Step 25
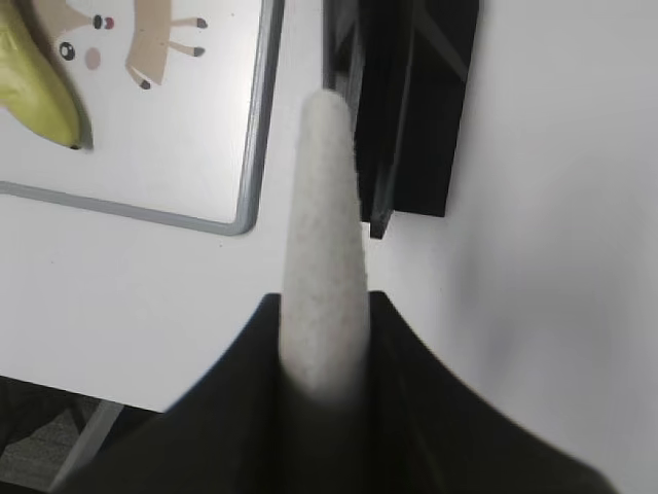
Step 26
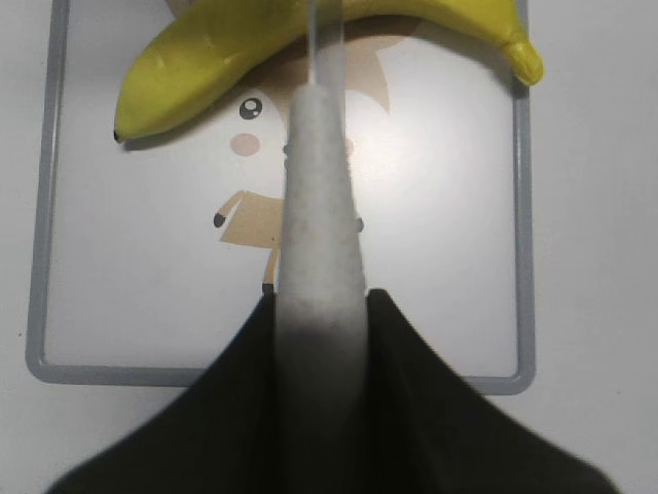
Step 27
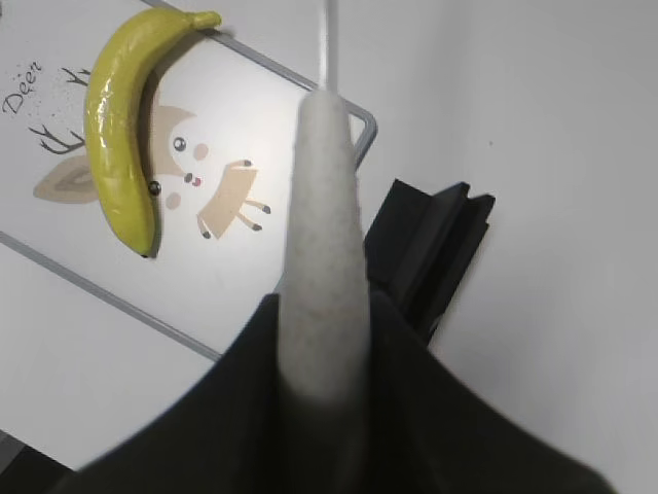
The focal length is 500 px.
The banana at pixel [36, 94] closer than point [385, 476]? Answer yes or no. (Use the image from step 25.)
No.
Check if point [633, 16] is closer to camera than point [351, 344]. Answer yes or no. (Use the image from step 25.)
No.
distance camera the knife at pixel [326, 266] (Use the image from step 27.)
The knife at pixel [326, 266] sits about 9.2 cm away.
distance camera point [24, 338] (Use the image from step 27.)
Roughly 39.7 cm from the viewpoint.
